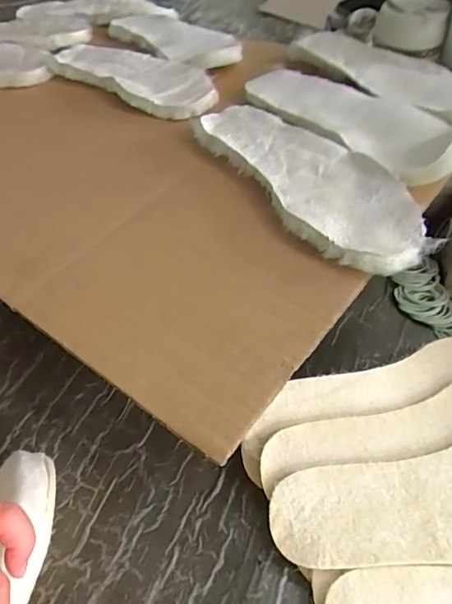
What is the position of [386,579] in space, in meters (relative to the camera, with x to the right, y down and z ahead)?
(0.105, 0.182, 0.303)

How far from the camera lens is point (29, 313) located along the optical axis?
14.61 inches

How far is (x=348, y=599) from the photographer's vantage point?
0.301 m

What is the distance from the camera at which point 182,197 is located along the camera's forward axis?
17.42 inches

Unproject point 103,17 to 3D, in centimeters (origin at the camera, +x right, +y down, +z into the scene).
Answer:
(-20.0, -46.4, 75.6)

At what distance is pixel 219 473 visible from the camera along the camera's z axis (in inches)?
14.49

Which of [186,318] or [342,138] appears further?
[342,138]

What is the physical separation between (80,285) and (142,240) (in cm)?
6.8

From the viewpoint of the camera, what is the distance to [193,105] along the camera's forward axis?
1.737 feet

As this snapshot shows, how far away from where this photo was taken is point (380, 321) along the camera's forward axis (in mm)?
457

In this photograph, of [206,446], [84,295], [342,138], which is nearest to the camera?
[206,446]

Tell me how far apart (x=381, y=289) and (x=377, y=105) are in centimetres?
19.0

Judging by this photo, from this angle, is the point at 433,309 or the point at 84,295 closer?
the point at 84,295

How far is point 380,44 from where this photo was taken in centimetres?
56.1

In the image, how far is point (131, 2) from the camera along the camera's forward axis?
0.758 meters

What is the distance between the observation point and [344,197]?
1.269 ft

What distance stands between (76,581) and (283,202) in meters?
0.327

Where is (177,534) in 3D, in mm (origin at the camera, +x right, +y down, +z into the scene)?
(-36, 172, 343)

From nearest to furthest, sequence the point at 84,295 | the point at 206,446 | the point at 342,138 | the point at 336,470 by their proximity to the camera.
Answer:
the point at 206,446 < the point at 336,470 < the point at 84,295 < the point at 342,138

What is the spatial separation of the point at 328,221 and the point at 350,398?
141 mm

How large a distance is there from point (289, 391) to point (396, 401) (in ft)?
0.281

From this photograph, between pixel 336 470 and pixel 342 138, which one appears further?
pixel 342 138

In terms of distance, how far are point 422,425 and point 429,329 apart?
4.79 inches
